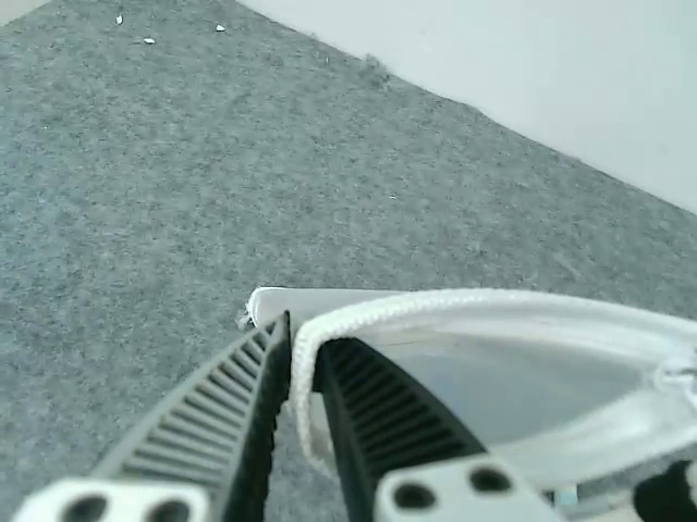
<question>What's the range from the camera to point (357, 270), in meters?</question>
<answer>Approximately 0.316 meters.</answer>
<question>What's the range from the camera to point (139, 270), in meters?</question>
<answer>Approximately 0.296 meters.</answer>
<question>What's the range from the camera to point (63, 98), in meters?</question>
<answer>Approximately 0.361 meters.</answer>
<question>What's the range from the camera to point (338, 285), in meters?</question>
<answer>Approximately 0.308 meters.</answer>
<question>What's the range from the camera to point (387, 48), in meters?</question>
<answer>Approximately 0.419 meters.</answer>
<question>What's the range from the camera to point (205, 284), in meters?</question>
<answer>Approximately 0.297 meters.</answer>
